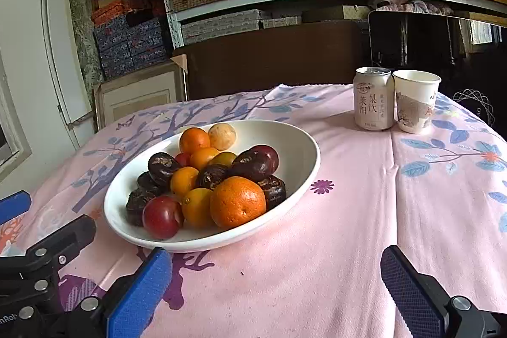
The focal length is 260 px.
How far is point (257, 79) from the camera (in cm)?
114.6
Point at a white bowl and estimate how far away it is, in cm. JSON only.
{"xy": [297, 151], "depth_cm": 31.7}
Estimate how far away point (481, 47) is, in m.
0.791
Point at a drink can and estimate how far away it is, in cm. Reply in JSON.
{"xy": [373, 84], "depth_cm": 33.9}
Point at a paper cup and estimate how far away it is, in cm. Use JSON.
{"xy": [416, 87], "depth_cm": 30.7}
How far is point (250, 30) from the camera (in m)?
1.061
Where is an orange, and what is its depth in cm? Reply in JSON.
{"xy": [238, 201], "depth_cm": 20.2}
